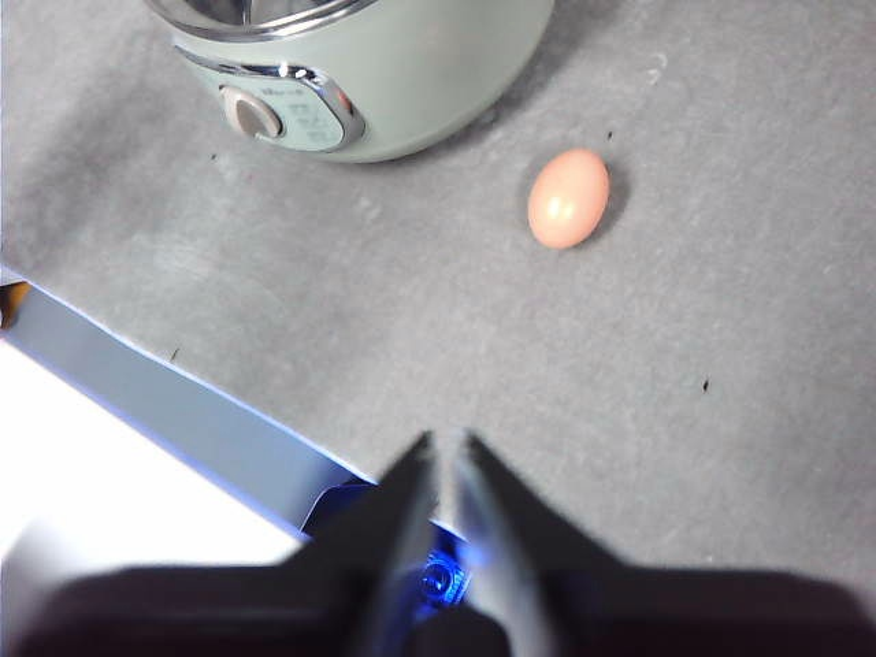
Moving straight along its axis, the tool tip reaches the level of the orange egg after 9 inches.
The approach-axis offset between the TCP and the lid is 10 inches.
For the arm to point straight at the lid, its up/down shift in the gripper's own frame is 4 inches up.
To line up on the orange egg, the camera view shows the gripper should go up.
Lining my fingers up with the orange egg takes a sideways move of 3 inches right.
The arm's lateral step to align the jaws with the lid is 5 inches left.
